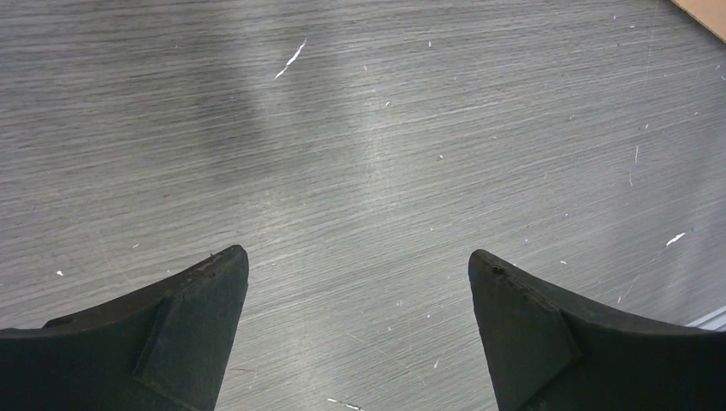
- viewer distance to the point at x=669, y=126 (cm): 32.8
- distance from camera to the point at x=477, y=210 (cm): 27.7
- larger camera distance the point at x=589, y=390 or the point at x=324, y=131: point at x=324, y=131
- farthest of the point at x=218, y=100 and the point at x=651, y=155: point at x=651, y=155
